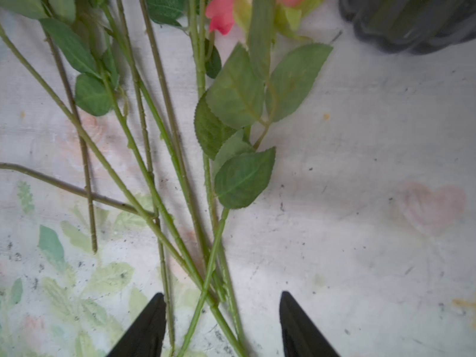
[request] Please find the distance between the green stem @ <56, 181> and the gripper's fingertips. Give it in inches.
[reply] 8.7 inches.
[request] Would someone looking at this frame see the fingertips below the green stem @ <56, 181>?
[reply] Yes.
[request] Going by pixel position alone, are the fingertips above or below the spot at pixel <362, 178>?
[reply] Below.
